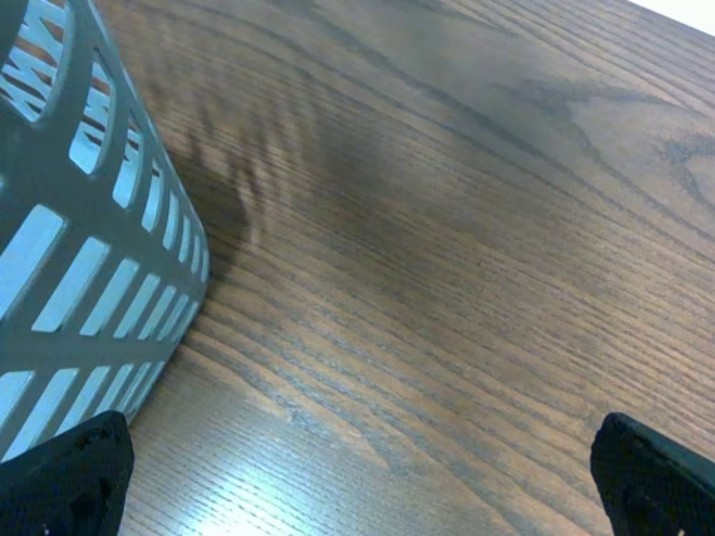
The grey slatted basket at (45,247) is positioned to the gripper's left.
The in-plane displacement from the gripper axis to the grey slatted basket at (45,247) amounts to 6.4 centimetres left and 3.3 centimetres up.
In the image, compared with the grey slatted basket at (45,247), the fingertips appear lower.
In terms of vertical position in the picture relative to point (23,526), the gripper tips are further up.
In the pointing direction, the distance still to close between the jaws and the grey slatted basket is 1.9 centimetres.
